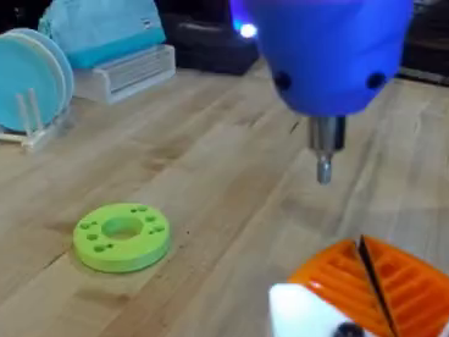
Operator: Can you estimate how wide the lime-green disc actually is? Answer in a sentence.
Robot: I'd say 8.7 centimetres.
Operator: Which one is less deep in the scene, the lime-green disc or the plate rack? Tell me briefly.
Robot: the lime-green disc
